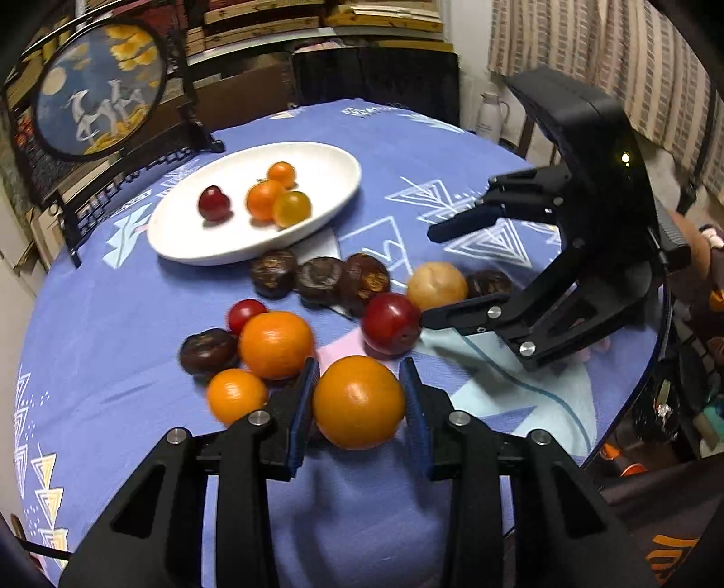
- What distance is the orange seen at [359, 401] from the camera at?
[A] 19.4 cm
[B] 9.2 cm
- B
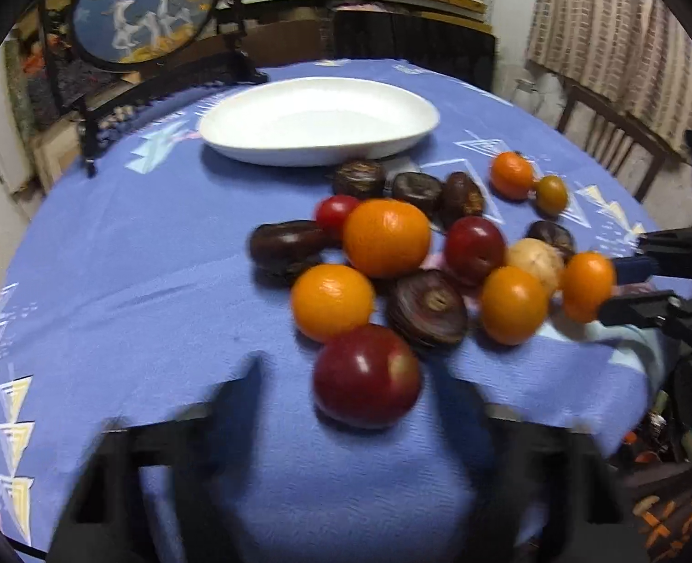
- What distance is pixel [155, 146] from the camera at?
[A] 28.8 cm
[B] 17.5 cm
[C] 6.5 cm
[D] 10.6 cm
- A
